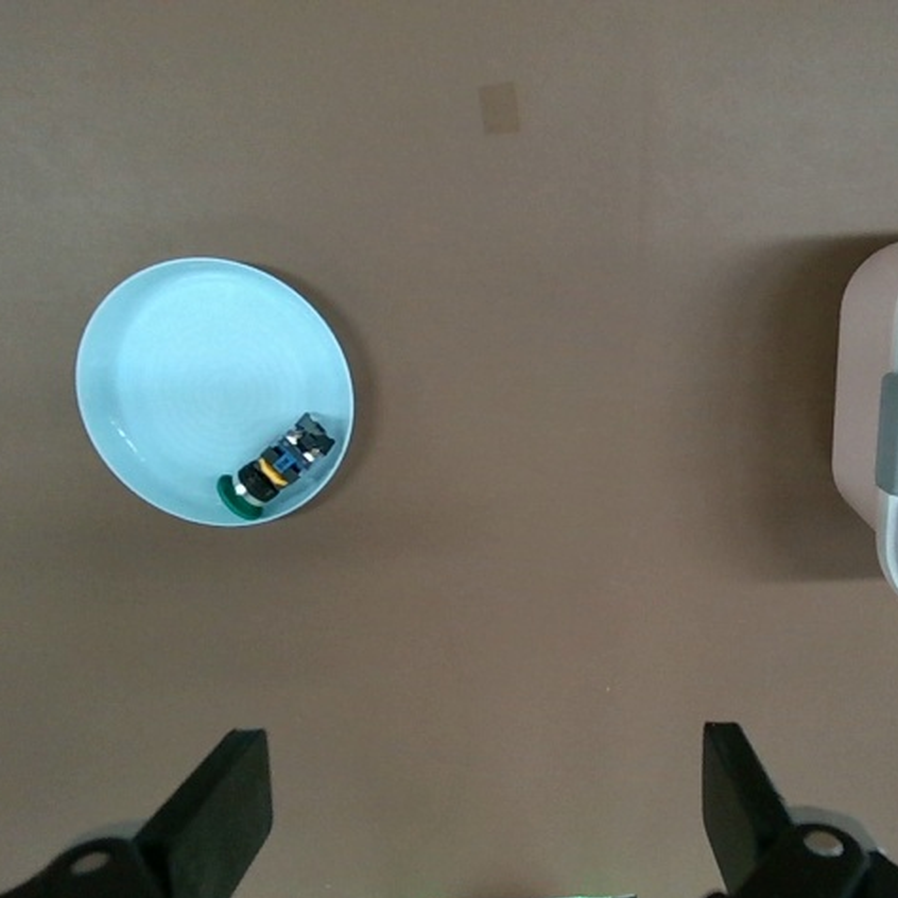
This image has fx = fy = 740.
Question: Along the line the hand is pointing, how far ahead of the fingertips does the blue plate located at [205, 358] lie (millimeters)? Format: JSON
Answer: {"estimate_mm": 350}

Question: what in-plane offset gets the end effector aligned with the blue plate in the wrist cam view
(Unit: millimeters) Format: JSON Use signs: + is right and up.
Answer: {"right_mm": -220, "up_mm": 104}

